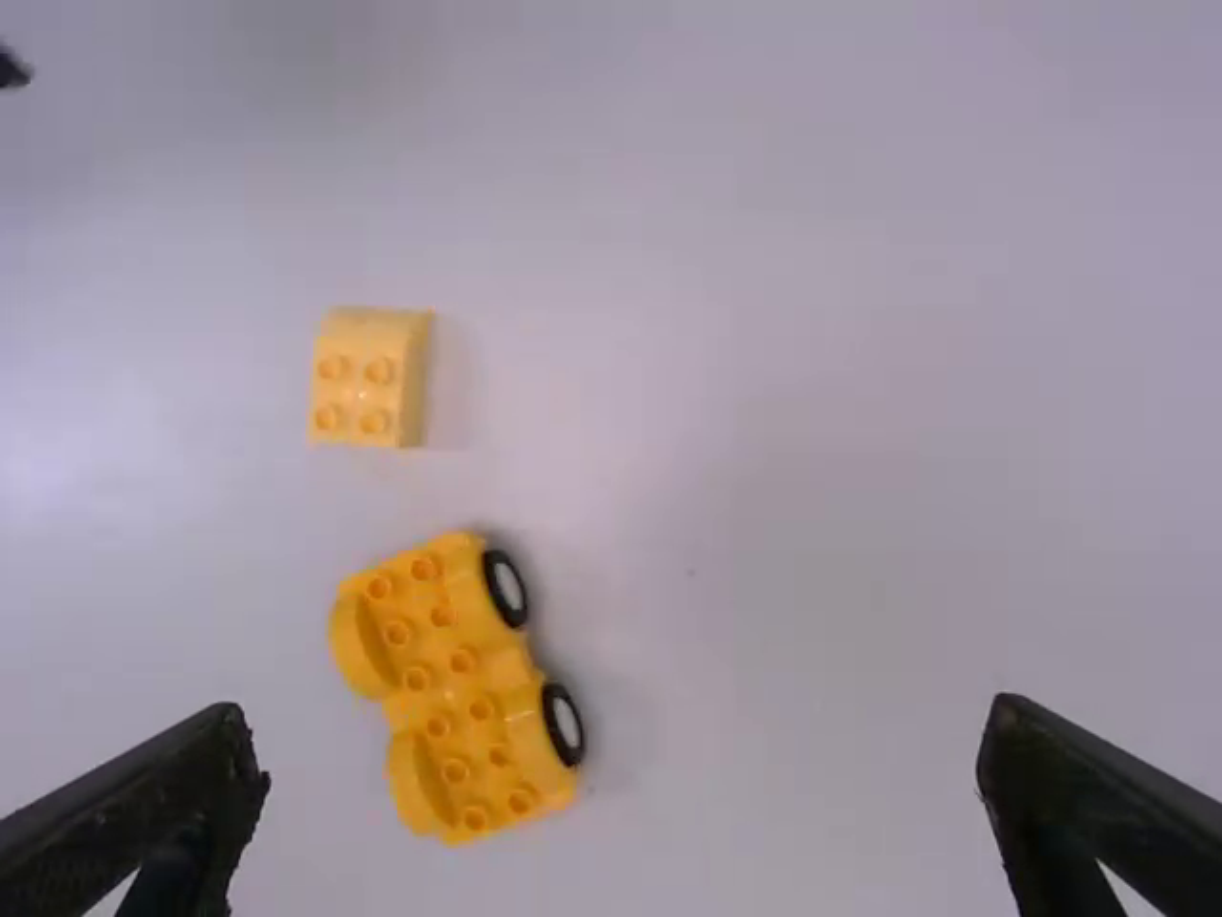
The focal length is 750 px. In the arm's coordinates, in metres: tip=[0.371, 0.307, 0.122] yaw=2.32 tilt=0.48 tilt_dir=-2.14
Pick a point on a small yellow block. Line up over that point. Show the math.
Small yellow block: pixel (371, 352)
Spot straight below the gripper: (680, 577)
Offset right in the image: about -0.097 m
Offset up in the image: about 0.075 m
Image right, in the arm's axes = (cos(yaw), sin(yaw)) = (cos(2.32), sin(2.32)) = (-0.681, 0.732)
Image up, in the arm's axes = (-sin(yaw), cos(yaw)) = (-0.732, -0.681)
Move = offset right * image right + offset up * image up = -0.097 * (-0.681, 0.732) + 0.075 * (-0.732, -0.681) = (0.011, -0.122) m
Target = tip + move = (0.371, 0.307) + (0.011, -0.122) = (0.382, 0.185) m
Distance to move = sqrt(0.011^2 + (-0.122)^2) = 0.122 m
Lined up before the move (within 0.02 m)? 0.122 >= 0.02, so no
